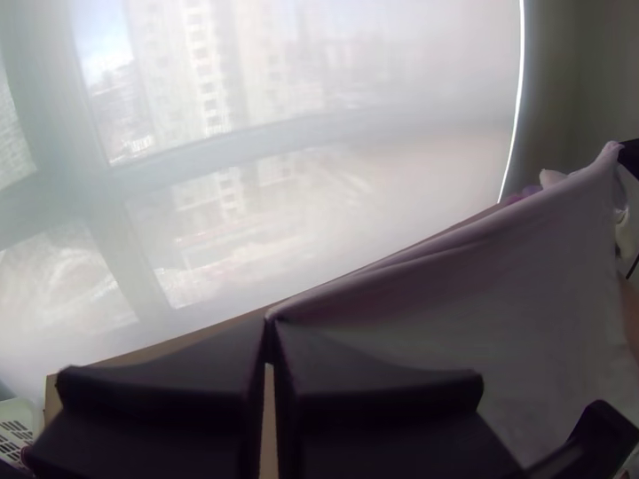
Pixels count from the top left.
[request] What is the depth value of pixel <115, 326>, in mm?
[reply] 620 millimeters.
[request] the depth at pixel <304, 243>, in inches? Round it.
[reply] 30 inches.
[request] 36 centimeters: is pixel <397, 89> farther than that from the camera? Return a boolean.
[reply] True
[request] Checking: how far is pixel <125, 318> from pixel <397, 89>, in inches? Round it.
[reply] 34 inches.
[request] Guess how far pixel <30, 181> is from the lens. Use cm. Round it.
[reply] 37 centimeters.
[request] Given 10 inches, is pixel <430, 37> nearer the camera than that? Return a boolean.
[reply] False
